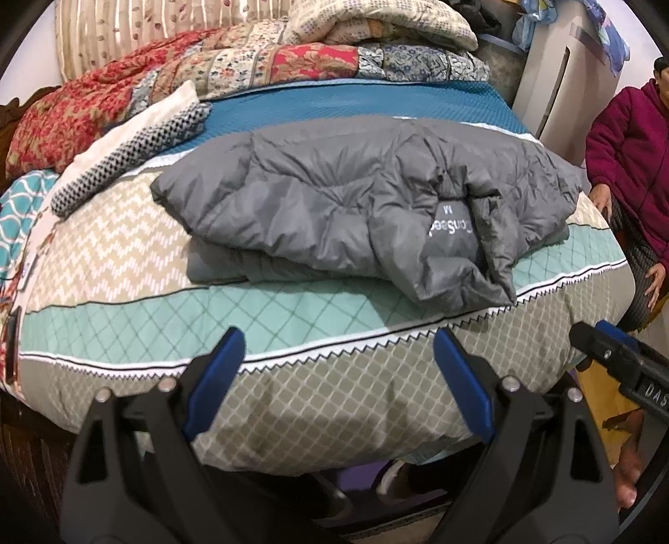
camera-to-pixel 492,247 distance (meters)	0.186
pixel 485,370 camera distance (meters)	0.081
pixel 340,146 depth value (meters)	0.226
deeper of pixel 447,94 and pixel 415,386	pixel 447,94
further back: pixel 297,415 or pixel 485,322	pixel 485,322
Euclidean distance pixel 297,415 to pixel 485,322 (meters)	0.188
